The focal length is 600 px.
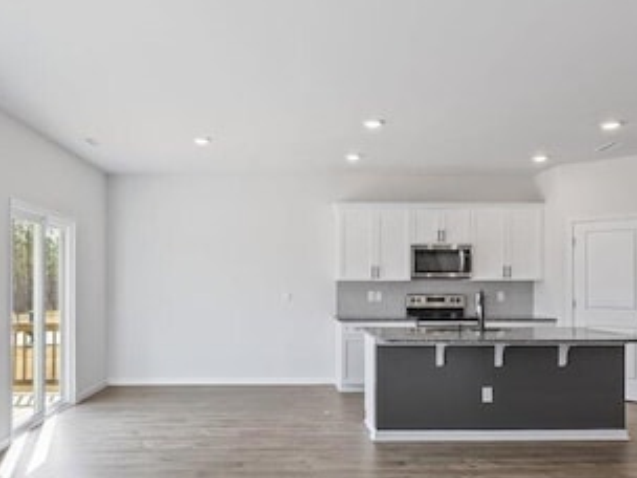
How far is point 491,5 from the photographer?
3068 millimetres

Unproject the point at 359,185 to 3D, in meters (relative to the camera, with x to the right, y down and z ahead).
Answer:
(0.50, -0.65, 7.71)

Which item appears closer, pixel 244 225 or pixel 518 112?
pixel 518 112

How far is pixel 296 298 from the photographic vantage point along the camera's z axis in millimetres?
7549

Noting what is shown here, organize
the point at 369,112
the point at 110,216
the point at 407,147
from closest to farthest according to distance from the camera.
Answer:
the point at 369,112 → the point at 407,147 → the point at 110,216

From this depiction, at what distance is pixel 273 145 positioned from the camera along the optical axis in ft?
19.7

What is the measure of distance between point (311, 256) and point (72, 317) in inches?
116

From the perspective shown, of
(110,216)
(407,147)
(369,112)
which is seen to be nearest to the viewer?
(369,112)

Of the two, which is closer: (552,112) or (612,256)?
(552,112)

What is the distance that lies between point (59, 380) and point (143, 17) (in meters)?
4.35

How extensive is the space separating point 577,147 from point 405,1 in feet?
12.8

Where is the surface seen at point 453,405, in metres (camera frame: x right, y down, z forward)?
(1.13, 1.42, 5.00)

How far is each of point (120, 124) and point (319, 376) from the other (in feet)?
13.0

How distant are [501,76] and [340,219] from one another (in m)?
3.51

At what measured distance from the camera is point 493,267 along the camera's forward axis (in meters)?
7.46

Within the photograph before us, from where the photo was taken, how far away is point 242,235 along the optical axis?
754 cm

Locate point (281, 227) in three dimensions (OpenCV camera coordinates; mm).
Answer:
(-479, -122, 7587)

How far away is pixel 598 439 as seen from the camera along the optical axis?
196 inches

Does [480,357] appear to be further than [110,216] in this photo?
No

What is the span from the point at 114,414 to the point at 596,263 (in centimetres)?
543

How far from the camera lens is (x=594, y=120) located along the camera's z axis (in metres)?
5.21

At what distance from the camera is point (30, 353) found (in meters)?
5.37

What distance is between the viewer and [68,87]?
4.14 meters
